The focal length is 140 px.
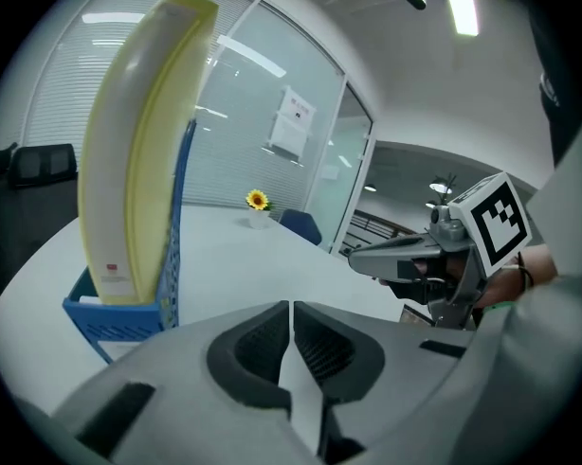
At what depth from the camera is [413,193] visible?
3032 mm

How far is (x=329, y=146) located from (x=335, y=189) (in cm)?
56.0

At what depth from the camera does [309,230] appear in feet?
3.832

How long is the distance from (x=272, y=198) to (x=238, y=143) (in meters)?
0.480

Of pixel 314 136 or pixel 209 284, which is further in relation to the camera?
pixel 314 136

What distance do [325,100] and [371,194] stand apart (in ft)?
11.502

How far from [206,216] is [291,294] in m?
0.563

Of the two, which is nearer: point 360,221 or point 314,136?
point 314,136

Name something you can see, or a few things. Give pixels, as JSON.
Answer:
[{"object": "folder", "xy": [130, 161]}, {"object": "holder", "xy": [121, 312]}]

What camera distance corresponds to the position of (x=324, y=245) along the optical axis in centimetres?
211.6

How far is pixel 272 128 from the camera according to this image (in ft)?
2.874

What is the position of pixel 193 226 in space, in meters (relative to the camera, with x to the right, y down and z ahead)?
(-0.379, -0.022, 0.497)

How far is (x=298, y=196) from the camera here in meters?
1.297

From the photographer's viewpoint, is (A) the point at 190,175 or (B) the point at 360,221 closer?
(A) the point at 190,175

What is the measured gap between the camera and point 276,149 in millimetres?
966

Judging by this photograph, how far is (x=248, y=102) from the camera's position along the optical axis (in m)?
0.700

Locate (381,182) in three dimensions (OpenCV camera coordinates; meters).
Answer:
(2.598, -1.447, 3.583)

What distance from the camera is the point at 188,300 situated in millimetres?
210
